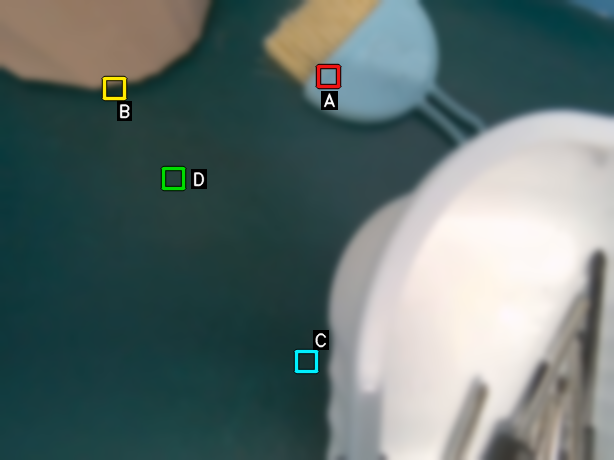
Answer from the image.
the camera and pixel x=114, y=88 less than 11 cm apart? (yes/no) No
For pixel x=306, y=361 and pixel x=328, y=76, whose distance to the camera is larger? Pixel x=328, y=76
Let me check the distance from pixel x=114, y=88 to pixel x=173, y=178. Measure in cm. Approx. 6.2 cm
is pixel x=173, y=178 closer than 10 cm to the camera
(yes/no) No
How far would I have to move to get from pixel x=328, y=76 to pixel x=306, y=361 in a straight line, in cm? Approx. 16.8 cm
